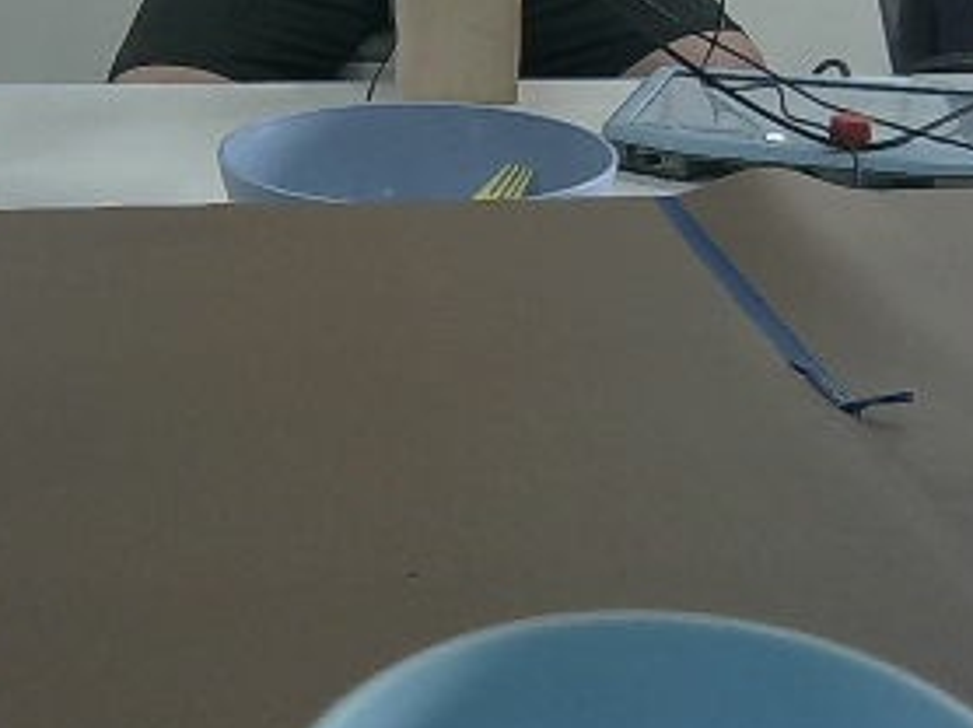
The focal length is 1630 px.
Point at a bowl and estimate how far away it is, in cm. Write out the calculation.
Position in the image: (348, 155)
Opposite edges: (218, 152), (614, 152)
Span in the image = 614 - 218 = 396 px
Physical span: about 19.8 cm
Distance from the camera = focal length * physical span / span in the image = 1630 * 19.8 / 396 = 81.5 cm
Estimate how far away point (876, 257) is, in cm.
65.3
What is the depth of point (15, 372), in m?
0.52
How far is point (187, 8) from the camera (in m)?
1.50
